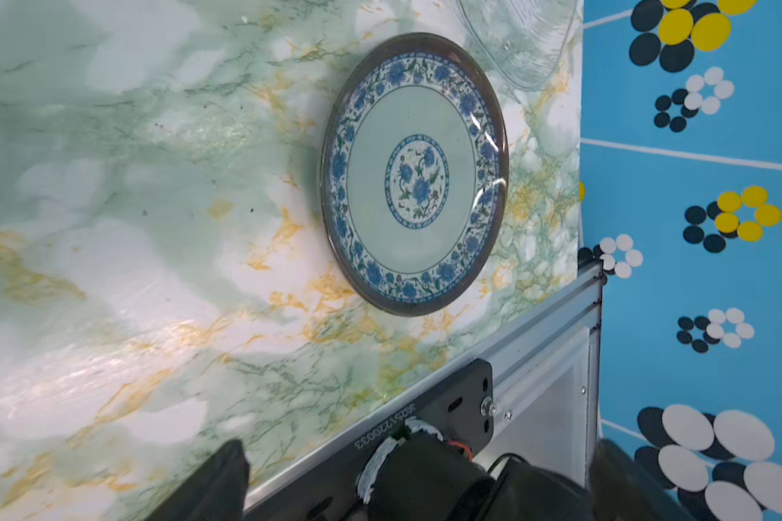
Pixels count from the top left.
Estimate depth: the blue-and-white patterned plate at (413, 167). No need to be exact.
The blue-and-white patterned plate sits 25 centimetres from the camera.
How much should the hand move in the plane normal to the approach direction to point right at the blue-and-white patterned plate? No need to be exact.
Depth aside, aligning with the blue-and-white patterned plate needs a move of 0 centimetres right and 1 centimetre up.
